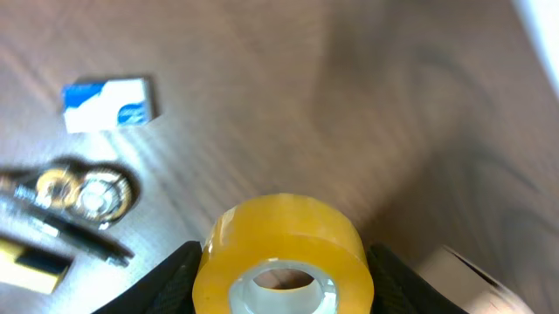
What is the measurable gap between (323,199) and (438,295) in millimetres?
196

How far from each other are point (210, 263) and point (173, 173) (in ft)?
0.560

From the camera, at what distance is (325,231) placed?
77 mm

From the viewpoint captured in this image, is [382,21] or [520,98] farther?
[520,98]

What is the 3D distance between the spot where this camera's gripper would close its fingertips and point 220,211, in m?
0.159

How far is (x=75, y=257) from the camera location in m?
0.236

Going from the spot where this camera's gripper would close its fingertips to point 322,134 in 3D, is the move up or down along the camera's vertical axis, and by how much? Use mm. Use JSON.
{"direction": "up", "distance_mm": 53}

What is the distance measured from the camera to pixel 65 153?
214 millimetres

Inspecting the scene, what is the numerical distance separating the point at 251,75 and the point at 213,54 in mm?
32

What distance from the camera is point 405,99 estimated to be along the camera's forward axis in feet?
0.809

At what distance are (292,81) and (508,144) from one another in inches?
8.84

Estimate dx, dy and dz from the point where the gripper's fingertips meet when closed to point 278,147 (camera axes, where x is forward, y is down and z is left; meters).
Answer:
(0.144, -0.041, 0.002)

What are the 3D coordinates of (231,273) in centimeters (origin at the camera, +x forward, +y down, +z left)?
(7.7, 3.2, 1.4)

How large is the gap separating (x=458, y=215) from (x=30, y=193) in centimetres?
37.6

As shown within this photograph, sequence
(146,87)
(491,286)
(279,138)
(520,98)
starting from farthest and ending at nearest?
(520,98) > (279,138) > (146,87) > (491,286)

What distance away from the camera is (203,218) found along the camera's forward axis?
24.5 cm

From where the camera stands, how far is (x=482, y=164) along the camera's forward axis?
0.276m

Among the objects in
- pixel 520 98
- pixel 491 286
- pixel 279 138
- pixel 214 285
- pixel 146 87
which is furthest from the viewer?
pixel 520 98

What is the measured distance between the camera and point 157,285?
2.55 inches

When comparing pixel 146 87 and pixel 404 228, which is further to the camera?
pixel 404 228

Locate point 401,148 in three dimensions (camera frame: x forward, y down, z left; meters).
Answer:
(0.257, -0.008, -0.109)

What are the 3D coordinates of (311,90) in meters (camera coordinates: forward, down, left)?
(0.232, -0.055, -0.024)

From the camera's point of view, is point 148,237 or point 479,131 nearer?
point 148,237

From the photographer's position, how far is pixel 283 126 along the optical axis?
9.26 inches

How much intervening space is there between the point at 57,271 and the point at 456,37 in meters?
0.382

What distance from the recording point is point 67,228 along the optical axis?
22.4 centimetres

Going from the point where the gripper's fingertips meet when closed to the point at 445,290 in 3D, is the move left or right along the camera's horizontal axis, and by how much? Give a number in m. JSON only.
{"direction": "right", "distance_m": 0.094}
